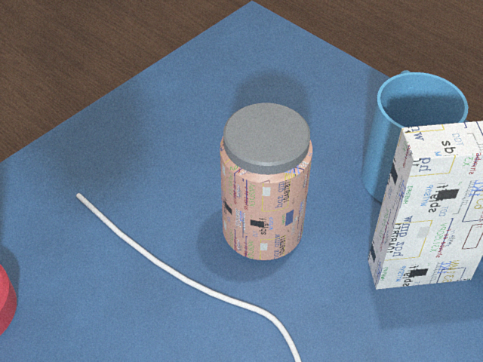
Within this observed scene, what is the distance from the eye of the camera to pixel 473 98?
1729 millimetres

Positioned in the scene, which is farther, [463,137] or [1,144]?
[1,144]

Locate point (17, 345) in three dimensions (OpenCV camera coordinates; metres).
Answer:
(-0.195, 0.144, 0.599)

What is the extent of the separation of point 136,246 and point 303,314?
17.2 centimetres

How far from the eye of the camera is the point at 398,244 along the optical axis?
58.1cm

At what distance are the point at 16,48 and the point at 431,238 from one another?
154.1 centimetres

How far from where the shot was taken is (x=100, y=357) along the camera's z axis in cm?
59.2

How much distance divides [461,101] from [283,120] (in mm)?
185

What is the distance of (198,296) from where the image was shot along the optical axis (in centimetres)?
63.1

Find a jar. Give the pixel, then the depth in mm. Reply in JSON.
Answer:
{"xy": [265, 179], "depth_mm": 561}

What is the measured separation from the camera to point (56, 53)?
183.8 centimetres

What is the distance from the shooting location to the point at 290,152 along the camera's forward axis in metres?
0.556

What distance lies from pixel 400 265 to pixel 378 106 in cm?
14.7

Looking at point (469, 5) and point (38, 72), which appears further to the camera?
point (469, 5)

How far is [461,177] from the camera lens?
0.519 meters

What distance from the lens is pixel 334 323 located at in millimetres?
613

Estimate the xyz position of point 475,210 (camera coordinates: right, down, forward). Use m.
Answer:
(0.189, 0.024, 0.555)

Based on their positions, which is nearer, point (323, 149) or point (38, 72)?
point (323, 149)
